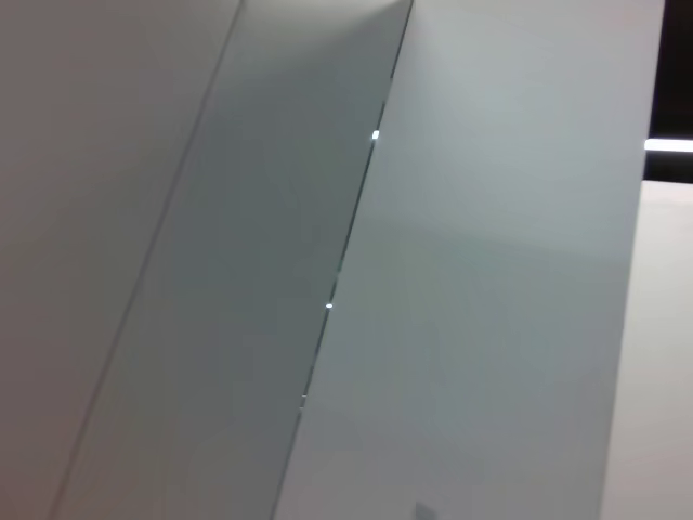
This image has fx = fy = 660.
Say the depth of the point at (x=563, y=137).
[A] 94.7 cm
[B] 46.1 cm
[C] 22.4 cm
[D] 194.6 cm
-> A
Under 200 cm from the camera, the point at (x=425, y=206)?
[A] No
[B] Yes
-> B
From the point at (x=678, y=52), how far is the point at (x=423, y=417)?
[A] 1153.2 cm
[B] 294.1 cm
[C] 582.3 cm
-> B
